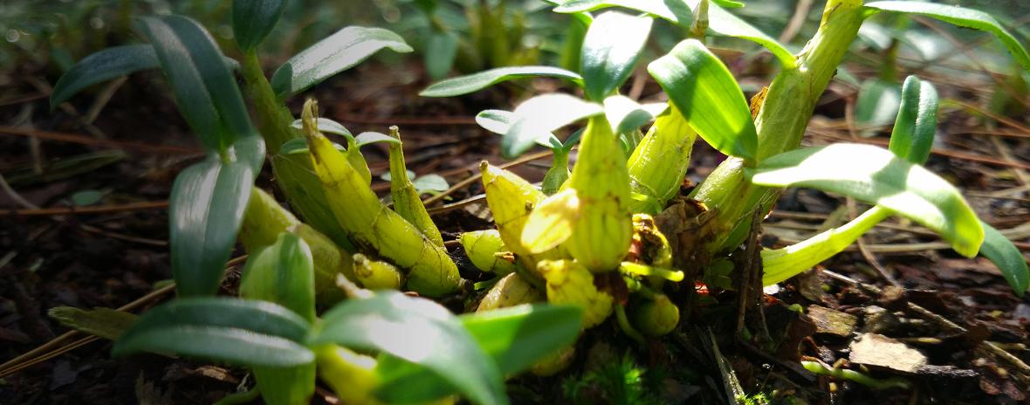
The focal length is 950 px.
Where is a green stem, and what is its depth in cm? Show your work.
Position in the image: (817, 247)
Edge pixels: (762, 275), (890, 211)
Apparent size = √((890 − 762)² + (275 − 211)²) = 143 px
Real size ≈ 3.8 cm
Depth = focal length × real size / apparent size = 950 × 3.8 / 143 = 25.2 cm
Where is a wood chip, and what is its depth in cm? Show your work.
Position in the image: (886, 353)
Edge pixels: (851, 346), (926, 362)
Apparent size = √((926 − 851)² + (362 − 346)²) = 77 px
Real size ≈ 2.1 cm
Depth = focal length × real size / apparent size = 950 × 2.1 / 77 = 25.9 cm
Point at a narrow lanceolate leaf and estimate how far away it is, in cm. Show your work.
Position in the image: (877, 187)
Edge pixels: (762, 161), (978, 220)
Apparent size = √((978 − 762)² + (220 − 161)²) = 224 px
Real size ≈ 5.0 cm
Depth = focal length × real size / apparent size = 950 × 5.0 / 224 = 21.2 cm
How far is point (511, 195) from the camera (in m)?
0.239
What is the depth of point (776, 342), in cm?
25.8
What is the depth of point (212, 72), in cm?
22.6
